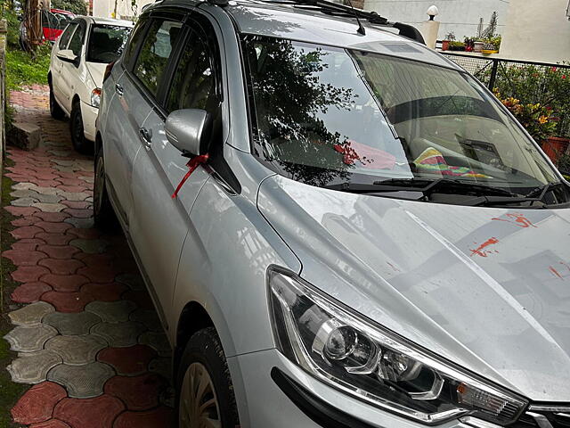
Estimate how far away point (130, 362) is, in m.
3.141
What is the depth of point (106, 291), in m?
3.832
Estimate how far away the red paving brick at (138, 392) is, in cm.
289.3
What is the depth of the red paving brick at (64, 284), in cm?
386.7
